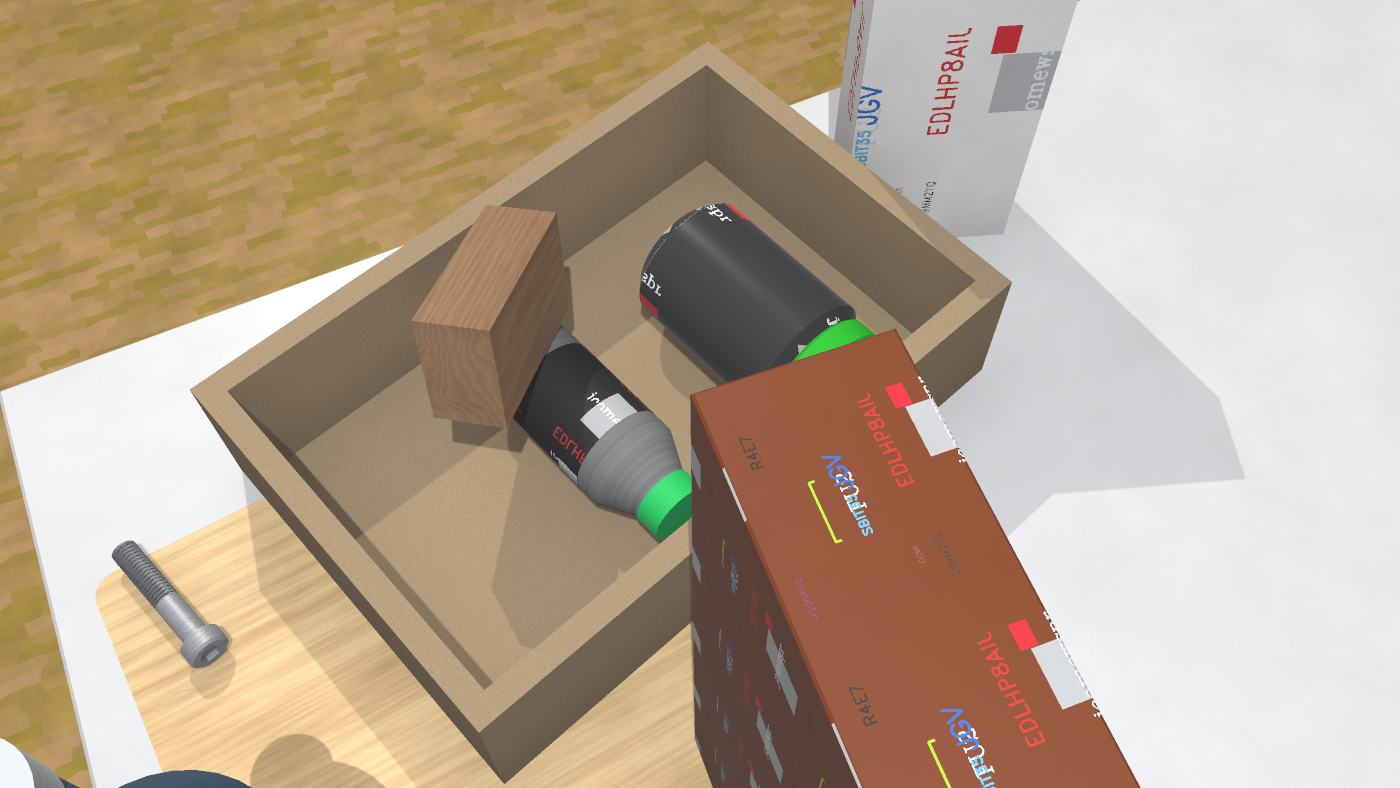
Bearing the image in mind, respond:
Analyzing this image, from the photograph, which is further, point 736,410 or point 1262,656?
point 1262,656

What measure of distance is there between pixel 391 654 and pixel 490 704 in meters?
0.10

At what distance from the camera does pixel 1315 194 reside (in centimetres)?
71.8

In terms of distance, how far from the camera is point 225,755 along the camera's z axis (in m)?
0.56

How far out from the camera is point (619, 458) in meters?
0.58

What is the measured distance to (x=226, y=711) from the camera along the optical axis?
1.887 ft

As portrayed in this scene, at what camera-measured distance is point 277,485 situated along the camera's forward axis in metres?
0.55

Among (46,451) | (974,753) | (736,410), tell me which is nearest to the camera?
(974,753)

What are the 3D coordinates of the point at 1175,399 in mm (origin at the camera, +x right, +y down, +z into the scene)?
(232, 3, 654)

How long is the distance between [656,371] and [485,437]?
89mm

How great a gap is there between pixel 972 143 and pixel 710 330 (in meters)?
0.16

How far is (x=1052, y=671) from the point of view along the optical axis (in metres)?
0.28

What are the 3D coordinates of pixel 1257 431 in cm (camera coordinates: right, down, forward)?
(26.8, 1.8, 64.4)

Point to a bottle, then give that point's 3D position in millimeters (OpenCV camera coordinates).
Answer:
(605,437), at (-41, 19, 586)

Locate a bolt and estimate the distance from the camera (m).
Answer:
[171,607], 0.583 m

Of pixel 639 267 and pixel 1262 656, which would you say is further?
pixel 639 267

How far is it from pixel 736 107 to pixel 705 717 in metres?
0.31

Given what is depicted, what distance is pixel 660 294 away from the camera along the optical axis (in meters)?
0.63

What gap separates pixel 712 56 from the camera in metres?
0.67
